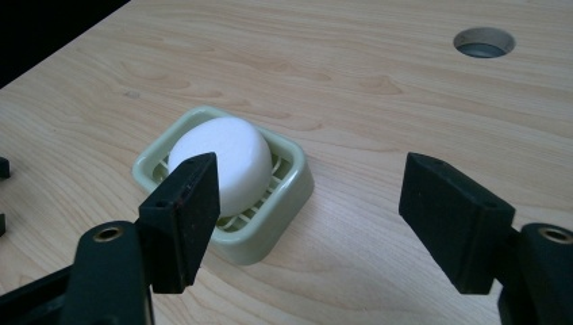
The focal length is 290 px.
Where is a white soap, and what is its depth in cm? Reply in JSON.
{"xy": [226, 136], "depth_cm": 19.0}
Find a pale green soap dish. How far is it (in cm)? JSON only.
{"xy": [247, 233], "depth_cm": 17.1}
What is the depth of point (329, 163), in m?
0.228
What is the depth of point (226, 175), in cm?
17.4
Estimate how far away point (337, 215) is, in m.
0.201
